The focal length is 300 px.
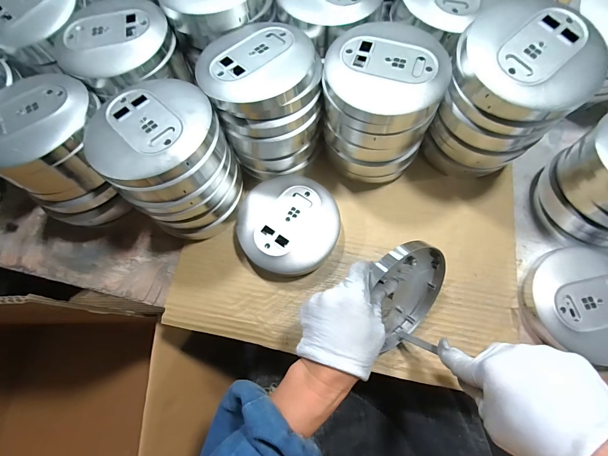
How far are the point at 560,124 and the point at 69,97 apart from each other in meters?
0.673

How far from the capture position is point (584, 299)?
35.7 centimetres

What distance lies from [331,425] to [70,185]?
17.37 inches

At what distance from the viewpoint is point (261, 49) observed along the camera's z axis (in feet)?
1.117

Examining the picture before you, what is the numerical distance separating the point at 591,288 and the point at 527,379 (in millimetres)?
226

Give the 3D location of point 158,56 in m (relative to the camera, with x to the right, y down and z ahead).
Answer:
(-0.182, -0.213, 0.379)

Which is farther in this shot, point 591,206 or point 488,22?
point 591,206

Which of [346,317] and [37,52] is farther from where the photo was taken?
[37,52]

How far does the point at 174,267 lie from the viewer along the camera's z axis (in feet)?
1.385

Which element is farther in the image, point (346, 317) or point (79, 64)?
point (79, 64)

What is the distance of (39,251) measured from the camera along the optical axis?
43.8 centimetres

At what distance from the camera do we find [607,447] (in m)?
0.184

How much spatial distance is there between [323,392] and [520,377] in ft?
0.493

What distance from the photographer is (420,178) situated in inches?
17.63

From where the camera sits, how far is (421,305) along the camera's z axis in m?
0.384

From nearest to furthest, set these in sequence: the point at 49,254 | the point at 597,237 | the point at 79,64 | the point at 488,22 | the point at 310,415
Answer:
the point at 310,415 < the point at 488,22 < the point at 79,64 < the point at 597,237 < the point at 49,254

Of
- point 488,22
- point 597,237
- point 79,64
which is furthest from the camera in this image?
point 597,237

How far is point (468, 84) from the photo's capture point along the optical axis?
1.067 feet

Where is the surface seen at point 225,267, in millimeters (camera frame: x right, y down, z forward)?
(-107, 54, 415)

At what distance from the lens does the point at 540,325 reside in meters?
0.367

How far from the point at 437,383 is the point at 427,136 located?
1.028 feet

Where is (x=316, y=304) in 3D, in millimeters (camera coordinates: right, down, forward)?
(12, 72, 287)

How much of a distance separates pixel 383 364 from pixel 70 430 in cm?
91.7
